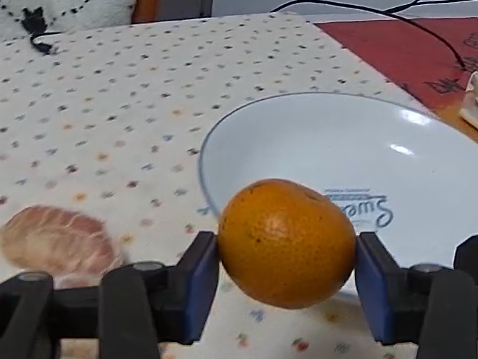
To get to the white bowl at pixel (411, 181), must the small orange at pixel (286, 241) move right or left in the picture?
right
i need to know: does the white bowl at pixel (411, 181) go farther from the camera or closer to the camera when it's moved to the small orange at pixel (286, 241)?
closer
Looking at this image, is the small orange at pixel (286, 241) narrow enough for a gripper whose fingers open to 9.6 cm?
yes
